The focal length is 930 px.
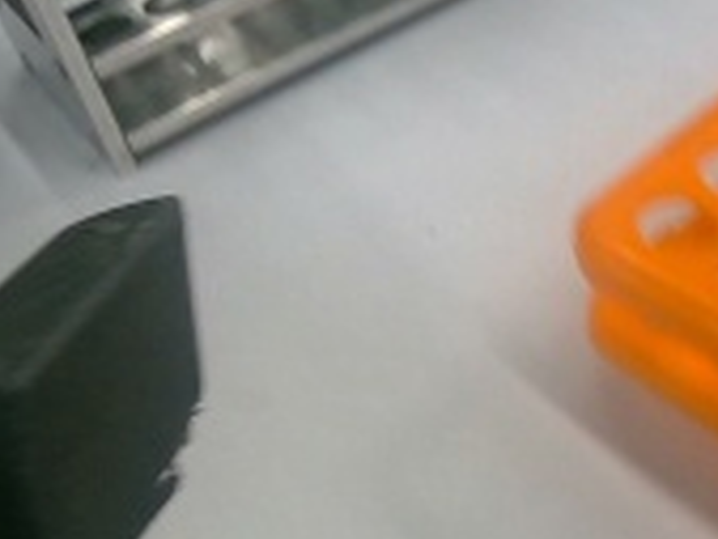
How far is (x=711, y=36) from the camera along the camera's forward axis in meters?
0.318

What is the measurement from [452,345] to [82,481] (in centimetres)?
17.1

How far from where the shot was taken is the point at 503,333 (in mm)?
243

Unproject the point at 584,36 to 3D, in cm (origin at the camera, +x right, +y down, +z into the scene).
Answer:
(8.4, -8.6, 33.3)

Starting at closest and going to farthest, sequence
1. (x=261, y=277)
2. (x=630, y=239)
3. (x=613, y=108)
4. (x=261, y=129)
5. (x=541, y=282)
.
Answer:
(x=630, y=239) → (x=541, y=282) → (x=261, y=277) → (x=613, y=108) → (x=261, y=129)

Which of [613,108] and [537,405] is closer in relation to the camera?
[537,405]

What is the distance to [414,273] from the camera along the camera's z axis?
26.5 cm

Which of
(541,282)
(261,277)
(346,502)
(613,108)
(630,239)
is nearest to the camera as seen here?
(630,239)

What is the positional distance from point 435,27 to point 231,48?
0.267 ft

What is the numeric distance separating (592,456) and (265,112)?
0.593 ft

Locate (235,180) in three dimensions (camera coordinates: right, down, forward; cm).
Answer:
(-3.9, -2.9, 30.9)

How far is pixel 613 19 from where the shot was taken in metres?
0.336

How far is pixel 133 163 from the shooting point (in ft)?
1.053

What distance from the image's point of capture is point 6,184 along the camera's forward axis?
0.331m

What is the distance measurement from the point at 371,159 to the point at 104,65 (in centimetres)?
8.8

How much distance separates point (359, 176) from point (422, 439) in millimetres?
105

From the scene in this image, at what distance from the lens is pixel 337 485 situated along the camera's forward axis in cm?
22.1

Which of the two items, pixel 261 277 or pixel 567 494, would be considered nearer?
pixel 567 494

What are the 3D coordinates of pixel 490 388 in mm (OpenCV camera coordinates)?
(34, 30, 231)

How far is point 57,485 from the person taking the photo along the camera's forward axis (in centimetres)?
7.5

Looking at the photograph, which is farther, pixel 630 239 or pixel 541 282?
pixel 541 282

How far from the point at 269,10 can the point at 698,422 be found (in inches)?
8.12

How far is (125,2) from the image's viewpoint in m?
0.303
